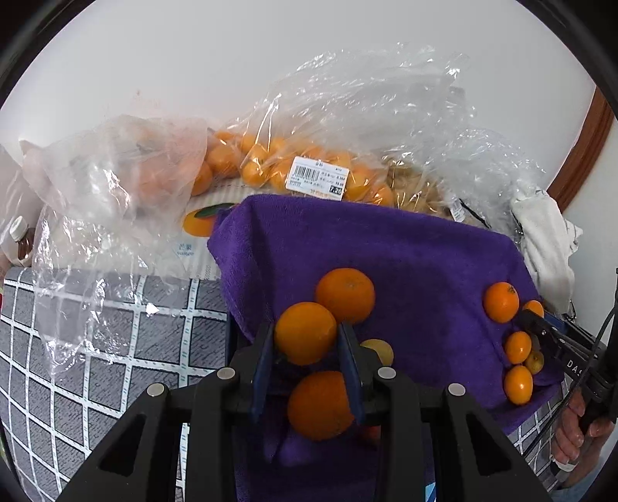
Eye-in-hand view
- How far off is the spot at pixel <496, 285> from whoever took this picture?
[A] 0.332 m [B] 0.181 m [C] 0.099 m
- B
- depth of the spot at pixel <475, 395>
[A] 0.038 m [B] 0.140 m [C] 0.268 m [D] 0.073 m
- B
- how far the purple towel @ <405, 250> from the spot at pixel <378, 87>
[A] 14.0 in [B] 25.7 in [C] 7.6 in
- C
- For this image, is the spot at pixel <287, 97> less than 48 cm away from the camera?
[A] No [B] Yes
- B
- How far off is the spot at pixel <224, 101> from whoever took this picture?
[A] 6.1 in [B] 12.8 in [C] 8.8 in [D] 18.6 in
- C
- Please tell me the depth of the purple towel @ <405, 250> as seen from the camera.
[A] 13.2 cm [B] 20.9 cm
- B
